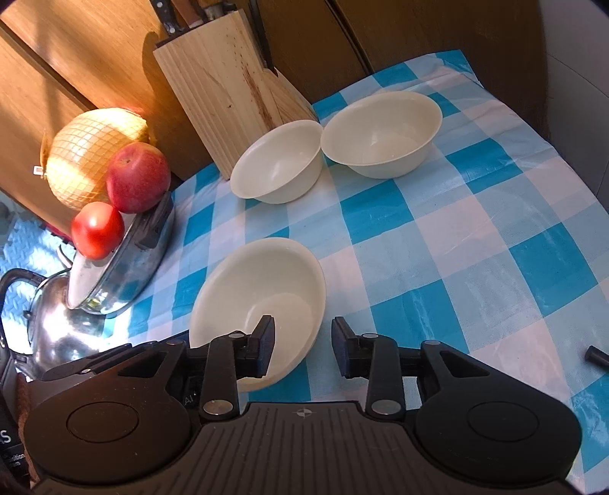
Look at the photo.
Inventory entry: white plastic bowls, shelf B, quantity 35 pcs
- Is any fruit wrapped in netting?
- Yes, a yellow one is.
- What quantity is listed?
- The listed quantity is 35 pcs.
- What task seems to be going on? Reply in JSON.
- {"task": "picking up or gathering white bowls"}
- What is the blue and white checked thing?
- It is a tablecloth.
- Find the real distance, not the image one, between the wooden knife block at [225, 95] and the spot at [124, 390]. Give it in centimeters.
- About 33.2 centimetres apart.
